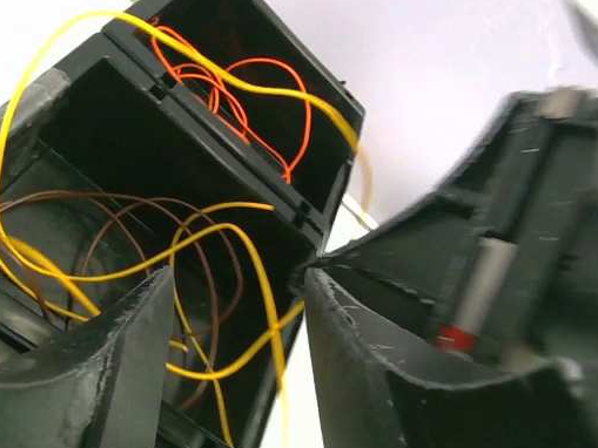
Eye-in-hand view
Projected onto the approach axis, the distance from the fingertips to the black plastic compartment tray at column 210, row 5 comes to 20 centimeters.
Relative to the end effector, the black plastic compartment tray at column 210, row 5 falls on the left.
